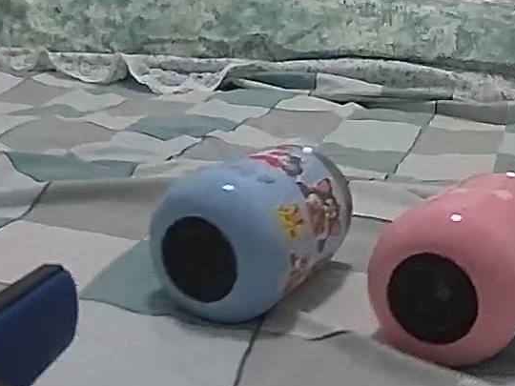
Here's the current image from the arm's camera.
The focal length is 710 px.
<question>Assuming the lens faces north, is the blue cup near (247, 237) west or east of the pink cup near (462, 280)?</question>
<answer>west</answer>
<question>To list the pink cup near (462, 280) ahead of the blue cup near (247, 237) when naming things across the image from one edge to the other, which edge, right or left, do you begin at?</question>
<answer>right</answer>
